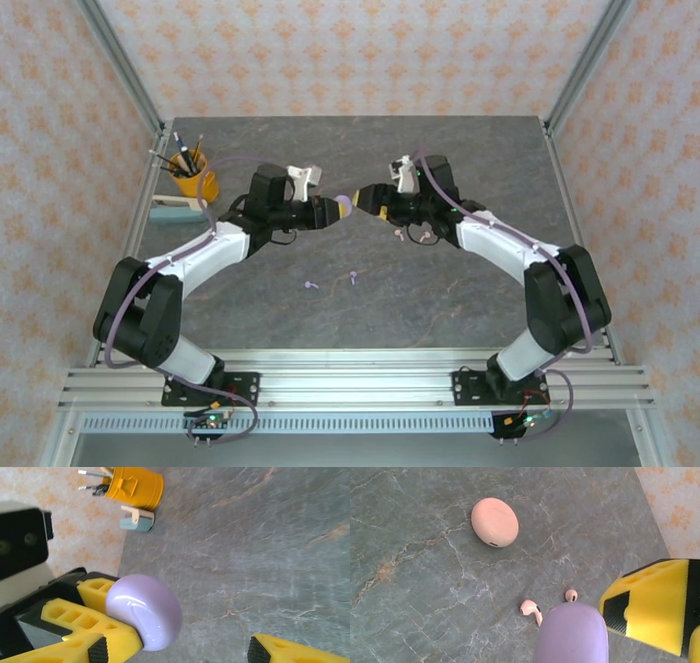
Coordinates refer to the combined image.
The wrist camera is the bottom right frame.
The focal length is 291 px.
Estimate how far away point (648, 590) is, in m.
0.16
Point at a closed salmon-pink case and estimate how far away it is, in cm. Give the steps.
Position in the image: (494, 521)
Edges: (476, 503), (513, 541)
Apparent span = sqrt((513 - 476)^2 + (541 - 503)^2) = 53 px
Physical span ≈ 4.9 cm
Distance = focal length * physical span / apparent span = 291 * 4.9 / 53 = 26.9 cm
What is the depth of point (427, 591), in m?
0.23
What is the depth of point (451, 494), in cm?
27.5
